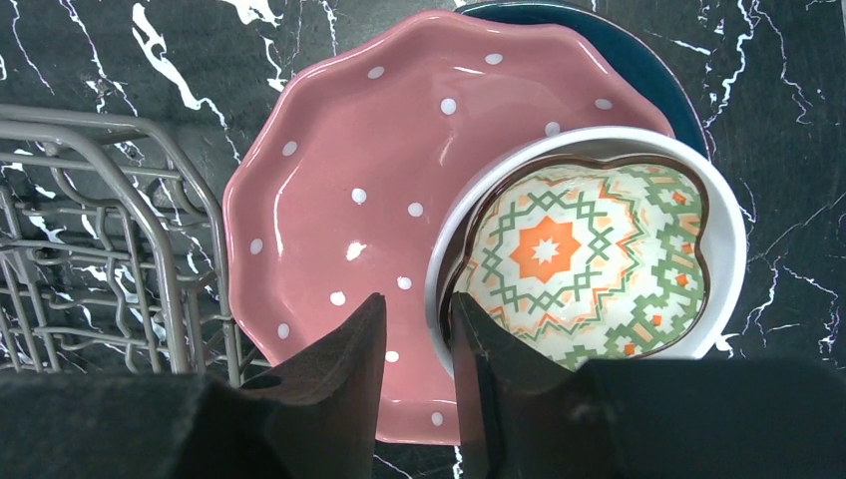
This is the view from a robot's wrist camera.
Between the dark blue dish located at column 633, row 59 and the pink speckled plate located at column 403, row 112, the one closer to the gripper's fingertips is the pink speckled plate.
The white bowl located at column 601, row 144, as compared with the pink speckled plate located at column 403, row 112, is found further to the right in the image.
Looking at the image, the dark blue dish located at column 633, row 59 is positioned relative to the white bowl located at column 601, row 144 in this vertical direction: up.
